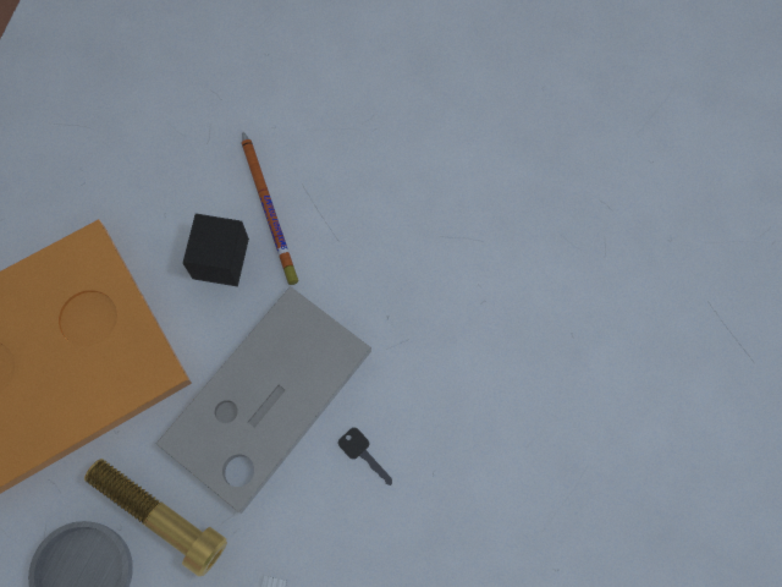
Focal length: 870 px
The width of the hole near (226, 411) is 1.7 cm.
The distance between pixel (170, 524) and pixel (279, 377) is 12.7 cm.
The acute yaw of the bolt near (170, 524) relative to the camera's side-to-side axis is 34°.
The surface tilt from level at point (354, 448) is 1°.
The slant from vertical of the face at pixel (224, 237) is 90°.
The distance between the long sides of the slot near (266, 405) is 0.7 cm.
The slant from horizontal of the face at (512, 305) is 0°.
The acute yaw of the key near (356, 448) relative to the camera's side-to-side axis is 47°.
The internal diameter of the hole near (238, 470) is 2.3 cm.
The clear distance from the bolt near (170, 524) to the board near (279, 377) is 1.9 cm.
